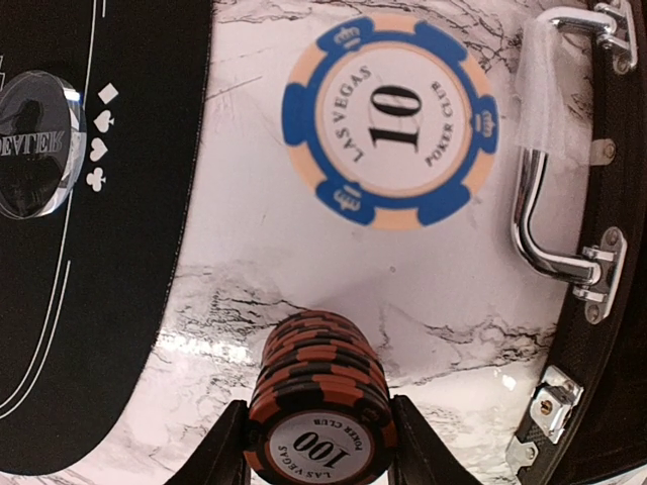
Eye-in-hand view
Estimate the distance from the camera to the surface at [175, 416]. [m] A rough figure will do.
0.13
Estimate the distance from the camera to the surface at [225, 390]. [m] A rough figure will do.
0.13
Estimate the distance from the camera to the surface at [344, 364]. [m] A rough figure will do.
0.09
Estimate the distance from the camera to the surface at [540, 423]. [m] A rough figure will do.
0.11
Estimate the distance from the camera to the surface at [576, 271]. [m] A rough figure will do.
0.10
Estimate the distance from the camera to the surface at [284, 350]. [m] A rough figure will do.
0.10
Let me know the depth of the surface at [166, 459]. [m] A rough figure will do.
0.13
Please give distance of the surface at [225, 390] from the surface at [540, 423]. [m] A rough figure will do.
0.13
